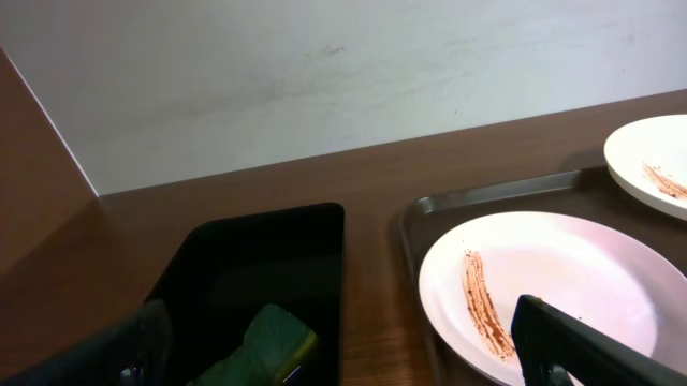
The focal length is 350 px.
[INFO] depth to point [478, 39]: 53 centimeters
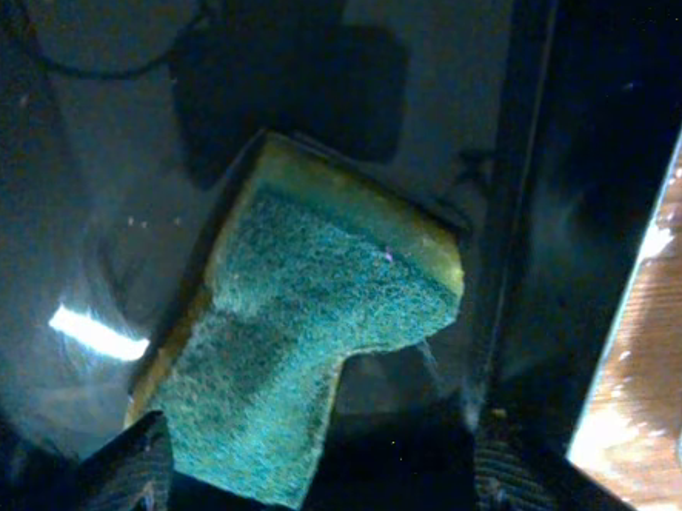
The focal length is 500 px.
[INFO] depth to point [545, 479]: 7 centimeters
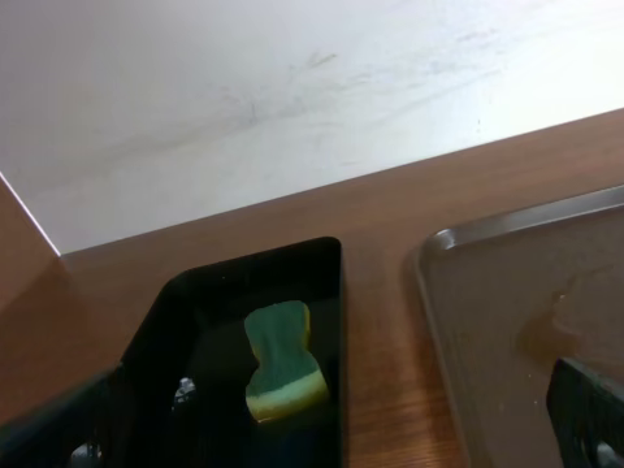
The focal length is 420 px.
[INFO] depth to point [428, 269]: 38 centimeters
